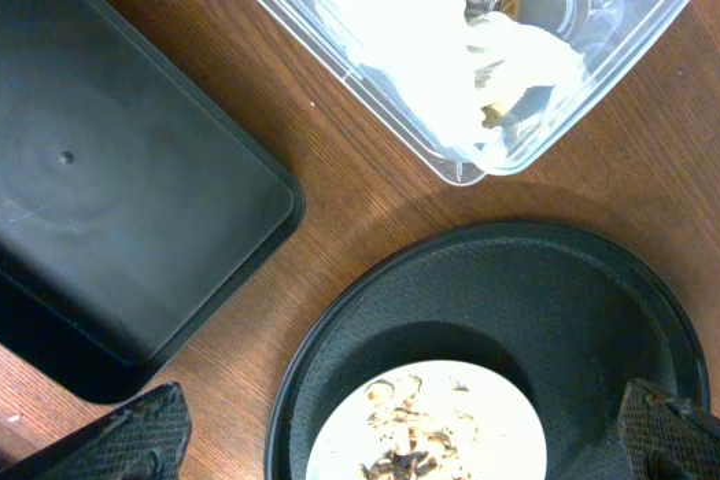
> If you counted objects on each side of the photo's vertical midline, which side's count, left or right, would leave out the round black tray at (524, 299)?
left
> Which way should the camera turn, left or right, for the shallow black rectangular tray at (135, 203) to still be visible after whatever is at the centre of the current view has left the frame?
left
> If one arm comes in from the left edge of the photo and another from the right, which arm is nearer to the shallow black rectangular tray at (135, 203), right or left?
left
